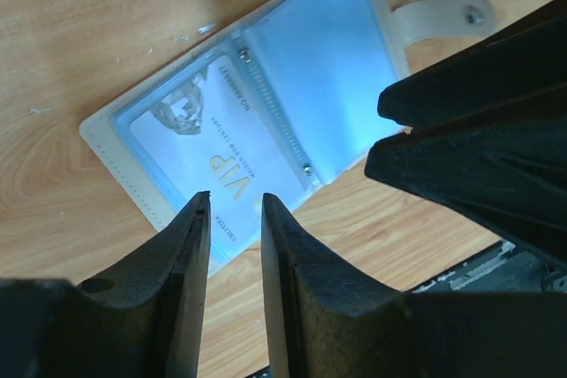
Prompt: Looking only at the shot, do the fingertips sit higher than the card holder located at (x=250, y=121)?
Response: no

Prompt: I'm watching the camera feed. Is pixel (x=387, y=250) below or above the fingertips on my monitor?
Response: below

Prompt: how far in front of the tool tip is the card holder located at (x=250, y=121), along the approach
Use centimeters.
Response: 6.3

